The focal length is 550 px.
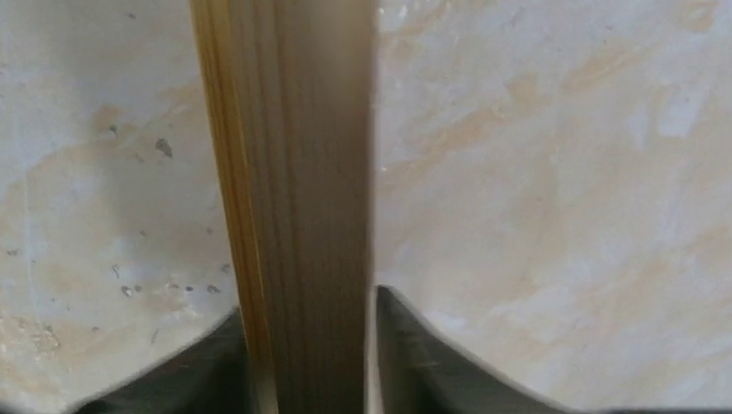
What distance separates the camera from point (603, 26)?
0.130 metres

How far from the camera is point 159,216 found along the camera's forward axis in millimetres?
124

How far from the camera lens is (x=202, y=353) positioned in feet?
0.311

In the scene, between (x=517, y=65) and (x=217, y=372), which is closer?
(x=217, y=372)

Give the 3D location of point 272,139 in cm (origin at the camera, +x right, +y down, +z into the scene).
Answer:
(-1.8, -1.3, 10.6)

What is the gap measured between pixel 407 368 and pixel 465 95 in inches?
2.63

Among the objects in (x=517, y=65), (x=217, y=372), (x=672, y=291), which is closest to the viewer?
(x=217, y=372)

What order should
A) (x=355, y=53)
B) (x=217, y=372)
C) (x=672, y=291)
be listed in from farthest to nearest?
(x=672, y=291), (x=355, y=53), (x=217, y=372)

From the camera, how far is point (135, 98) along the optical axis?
107 millimetres

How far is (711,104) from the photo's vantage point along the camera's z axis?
154 millimetres

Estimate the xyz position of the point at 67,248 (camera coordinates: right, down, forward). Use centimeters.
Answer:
(-6.8, 0.9, 12.1)

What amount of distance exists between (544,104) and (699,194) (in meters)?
0.072

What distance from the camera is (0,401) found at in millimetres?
141

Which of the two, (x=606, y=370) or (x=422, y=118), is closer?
(x=422, y=118)

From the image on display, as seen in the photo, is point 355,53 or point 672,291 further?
point 672,291

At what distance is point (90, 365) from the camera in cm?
14.2

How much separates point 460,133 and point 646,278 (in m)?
0.101

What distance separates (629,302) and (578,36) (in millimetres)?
108

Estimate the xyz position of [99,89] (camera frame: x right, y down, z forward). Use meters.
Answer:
(-0.052, -0.023, 0.104)

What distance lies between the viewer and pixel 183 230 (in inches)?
5.03

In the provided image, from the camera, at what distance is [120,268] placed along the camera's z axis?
12.8cm

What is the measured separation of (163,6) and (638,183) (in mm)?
136

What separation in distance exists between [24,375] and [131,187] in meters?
0.066
